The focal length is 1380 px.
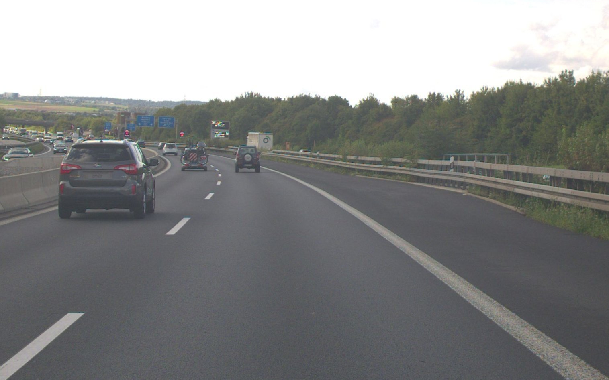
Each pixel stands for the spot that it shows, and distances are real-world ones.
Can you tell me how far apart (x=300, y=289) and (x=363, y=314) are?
228 centimetres

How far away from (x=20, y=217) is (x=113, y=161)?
2885 mm

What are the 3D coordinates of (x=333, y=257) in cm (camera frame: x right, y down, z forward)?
(41, 94, 1913)

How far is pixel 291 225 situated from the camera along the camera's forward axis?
2672cm

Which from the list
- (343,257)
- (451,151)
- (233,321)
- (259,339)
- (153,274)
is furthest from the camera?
(451,151)

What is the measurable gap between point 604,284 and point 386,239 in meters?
7.65

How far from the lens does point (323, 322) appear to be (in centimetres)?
1211

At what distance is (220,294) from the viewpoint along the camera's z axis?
1442 centimetres

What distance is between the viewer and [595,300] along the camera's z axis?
1408cm

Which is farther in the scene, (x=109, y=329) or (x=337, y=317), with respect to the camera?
(x=337, y=317)

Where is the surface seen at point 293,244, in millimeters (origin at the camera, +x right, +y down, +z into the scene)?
(-168, 854, 21837)

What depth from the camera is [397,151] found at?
71.0 meters

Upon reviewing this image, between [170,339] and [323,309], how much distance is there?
256 cm

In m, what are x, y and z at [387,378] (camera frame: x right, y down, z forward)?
(0.56, 1.26, 9.30)

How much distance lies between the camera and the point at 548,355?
10234mm

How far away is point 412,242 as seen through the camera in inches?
880

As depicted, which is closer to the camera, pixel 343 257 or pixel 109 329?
pixel 109 329

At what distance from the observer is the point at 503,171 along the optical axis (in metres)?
45.4

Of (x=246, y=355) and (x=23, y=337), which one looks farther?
(x=23, y=337)

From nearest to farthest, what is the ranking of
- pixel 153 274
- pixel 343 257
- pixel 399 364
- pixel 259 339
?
pixel 399 364, pixel 259 339, pixel 153 274, pixel 343 257

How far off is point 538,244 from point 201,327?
36.7ft

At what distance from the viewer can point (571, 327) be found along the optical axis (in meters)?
11.9

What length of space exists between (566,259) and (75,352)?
10592 millimetres
